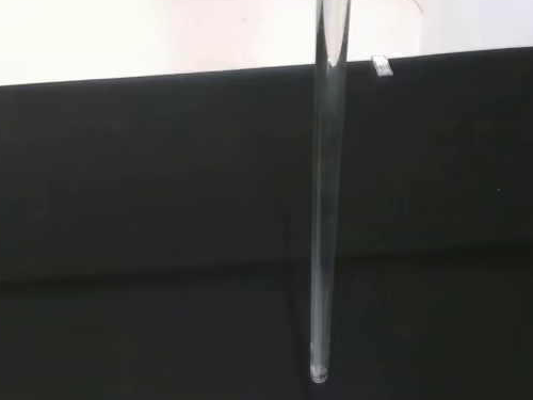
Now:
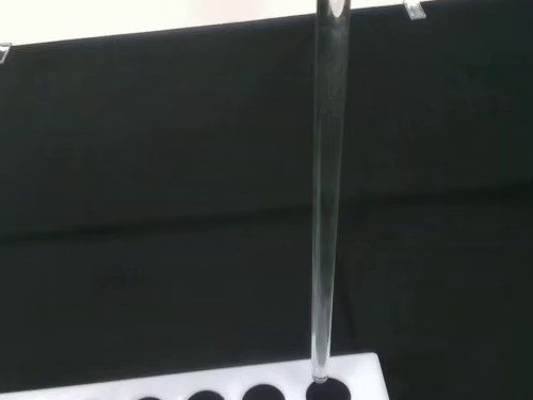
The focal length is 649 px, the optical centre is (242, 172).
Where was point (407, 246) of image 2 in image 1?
[366, 305]
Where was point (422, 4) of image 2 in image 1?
[390, 61]
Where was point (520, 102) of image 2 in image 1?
[482, 163]
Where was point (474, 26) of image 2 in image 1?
[441, 85]
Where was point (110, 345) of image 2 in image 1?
out of view
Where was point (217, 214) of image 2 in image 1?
[181, 267]
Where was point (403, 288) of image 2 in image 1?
[360, 348]
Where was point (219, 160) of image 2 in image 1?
[186, 211]
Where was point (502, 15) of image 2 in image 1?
[468, 75]
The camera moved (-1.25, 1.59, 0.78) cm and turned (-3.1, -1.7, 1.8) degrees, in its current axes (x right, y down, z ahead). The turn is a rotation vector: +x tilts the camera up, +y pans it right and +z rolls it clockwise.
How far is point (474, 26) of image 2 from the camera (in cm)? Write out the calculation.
Same point in image 1: (441, 85)
Lens distortion: small
Without the rotation = (441, 85) rotated by (3.1, 1.7, -1.8) degrees = (461, 41)
Parallax in y = 41 - 26 = 15 px
Pixels from centre = 41 - 172 = -131 px
Depth = (focal length · move down - pixels from centre · move ahead) / parallax = (649 · 1.59 - (-131) · 0.78) / 15 = (1031.91 - (-102.18)) / 15 = 1134.09 / 15 = 75.6 cm
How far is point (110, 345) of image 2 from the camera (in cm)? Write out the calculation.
Same point in image 1: out of view, so can't triangulate
Estimated depth ≈ 46.4 cm
